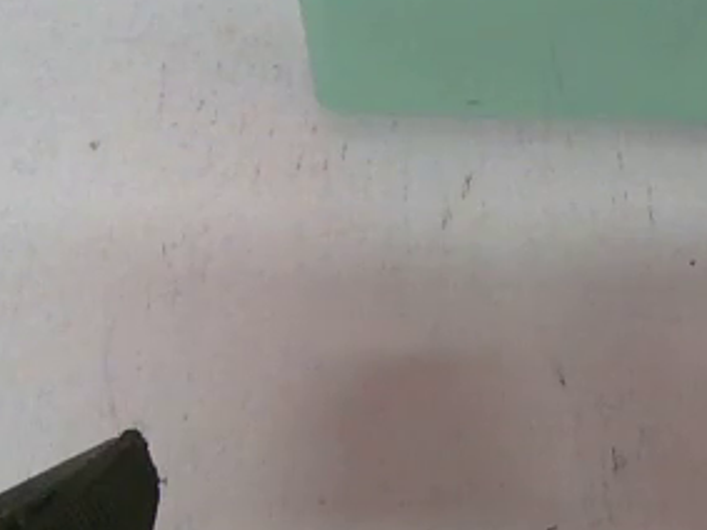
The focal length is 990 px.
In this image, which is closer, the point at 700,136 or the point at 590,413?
the point at 590,413

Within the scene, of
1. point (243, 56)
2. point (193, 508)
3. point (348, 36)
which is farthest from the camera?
point (243, 56)

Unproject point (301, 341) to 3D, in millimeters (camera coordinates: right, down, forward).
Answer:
(-11, 16, 208)

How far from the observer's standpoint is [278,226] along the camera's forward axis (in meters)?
0.223

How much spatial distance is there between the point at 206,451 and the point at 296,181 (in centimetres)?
6.6

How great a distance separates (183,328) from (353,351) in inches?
1.41

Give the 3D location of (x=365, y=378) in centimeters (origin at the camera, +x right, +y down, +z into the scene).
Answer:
(0.3, 2.3, 20.2)

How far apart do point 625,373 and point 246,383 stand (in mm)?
78

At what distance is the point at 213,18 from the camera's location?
25.7 centimetres

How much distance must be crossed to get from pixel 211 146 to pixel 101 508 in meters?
0.119

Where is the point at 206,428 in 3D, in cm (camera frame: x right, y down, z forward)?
(-2.9, 3.3, 19.9)

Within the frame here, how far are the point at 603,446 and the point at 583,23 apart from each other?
0.086m

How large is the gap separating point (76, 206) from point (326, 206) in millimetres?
55

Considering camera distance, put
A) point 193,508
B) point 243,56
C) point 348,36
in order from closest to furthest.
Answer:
1. point 193,508
2. point 348,36
3. point 243,56

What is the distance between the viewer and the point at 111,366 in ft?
0.682

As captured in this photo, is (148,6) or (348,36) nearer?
(348,36)

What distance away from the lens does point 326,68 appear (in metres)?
0.222

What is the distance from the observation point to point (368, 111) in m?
0.231

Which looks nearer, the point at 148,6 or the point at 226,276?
the point at 226,276

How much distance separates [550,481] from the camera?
0.188m

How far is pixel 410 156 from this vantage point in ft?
0.758

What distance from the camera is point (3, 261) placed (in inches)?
8.79

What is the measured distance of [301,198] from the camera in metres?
0.227
